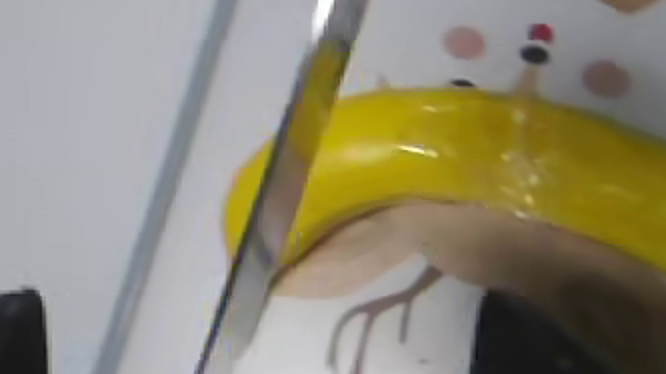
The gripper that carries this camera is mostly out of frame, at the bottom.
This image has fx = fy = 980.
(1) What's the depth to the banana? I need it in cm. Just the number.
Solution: 29.8
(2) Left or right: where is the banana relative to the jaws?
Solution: right
